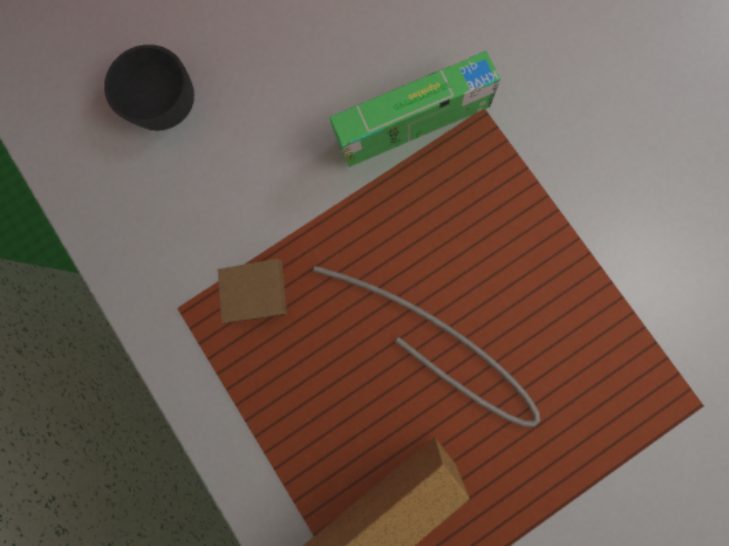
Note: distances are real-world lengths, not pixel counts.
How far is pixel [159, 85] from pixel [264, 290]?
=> about 0.203 metres
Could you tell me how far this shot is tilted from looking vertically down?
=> about 7°
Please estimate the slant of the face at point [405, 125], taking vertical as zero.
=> about 1°
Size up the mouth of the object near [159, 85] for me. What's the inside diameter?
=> about 0.062 metres
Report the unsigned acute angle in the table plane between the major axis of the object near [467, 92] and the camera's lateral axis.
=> about 23°
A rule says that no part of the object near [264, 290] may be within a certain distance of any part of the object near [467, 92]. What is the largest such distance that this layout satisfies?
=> about 0.096 metres
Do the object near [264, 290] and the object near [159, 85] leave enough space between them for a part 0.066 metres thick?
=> yes
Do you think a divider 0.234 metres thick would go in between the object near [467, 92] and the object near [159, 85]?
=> no
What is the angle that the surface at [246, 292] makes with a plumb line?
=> about 72°
